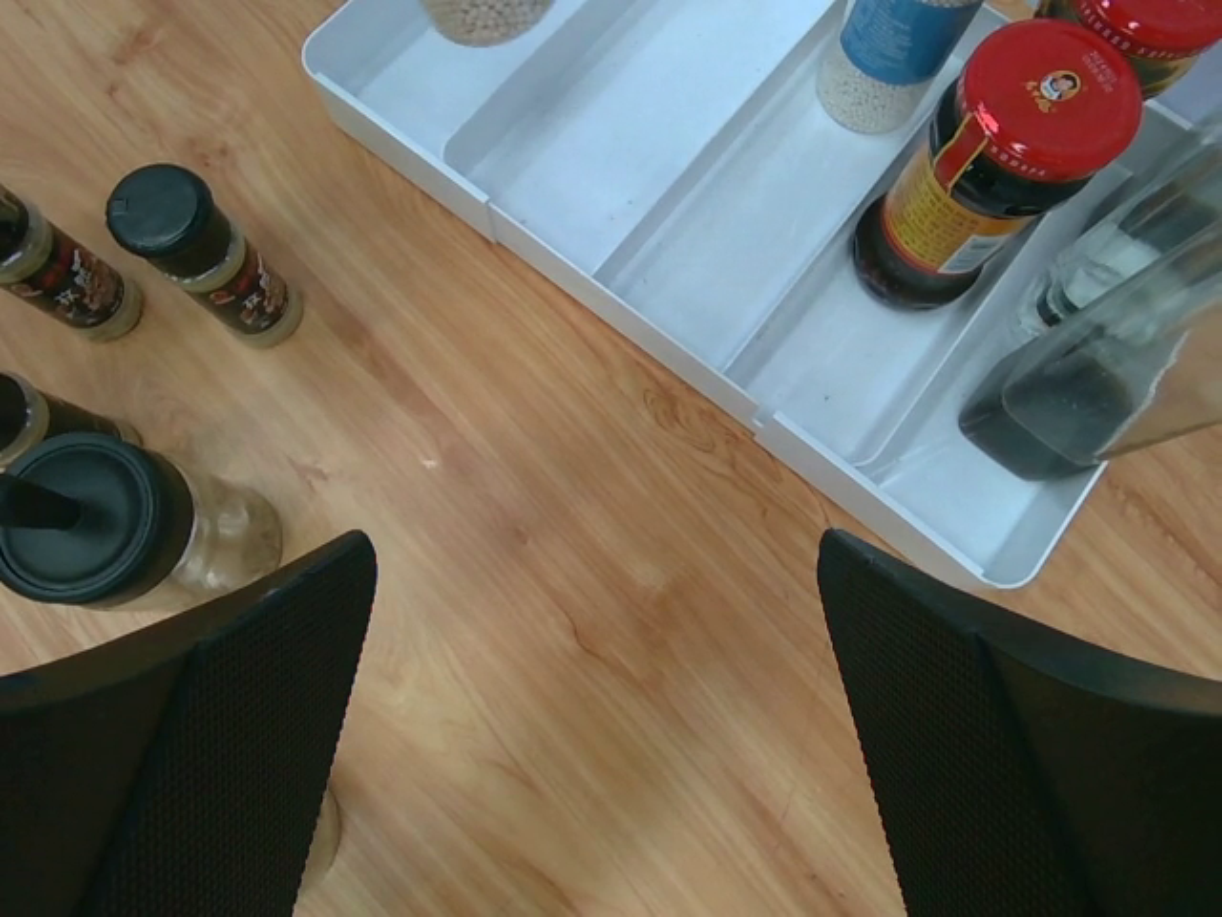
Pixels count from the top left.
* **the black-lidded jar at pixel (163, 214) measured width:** 3 centimeters
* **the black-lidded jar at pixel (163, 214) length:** 11 centimeters
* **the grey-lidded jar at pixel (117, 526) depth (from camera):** 26 centimeters
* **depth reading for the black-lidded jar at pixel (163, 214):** 29 centimeters
